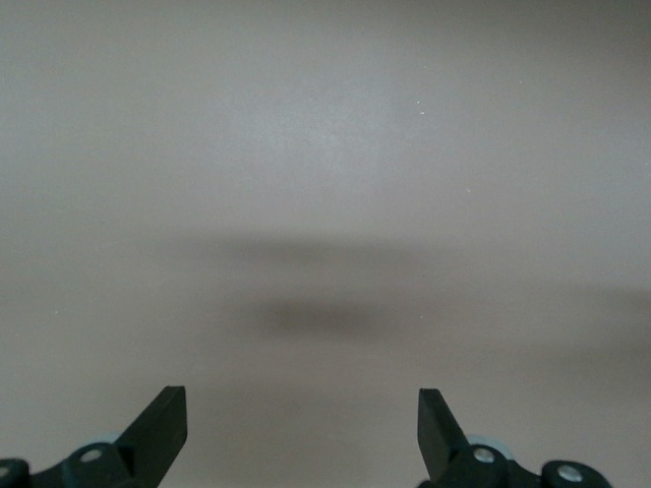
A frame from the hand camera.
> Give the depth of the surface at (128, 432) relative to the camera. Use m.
Depth: 0.110 m.
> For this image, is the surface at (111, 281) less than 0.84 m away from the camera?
yes
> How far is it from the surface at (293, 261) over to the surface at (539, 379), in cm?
~34.0 cm
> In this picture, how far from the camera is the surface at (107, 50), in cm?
Roughly 42.2 cm.
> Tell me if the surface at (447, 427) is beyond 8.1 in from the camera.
no
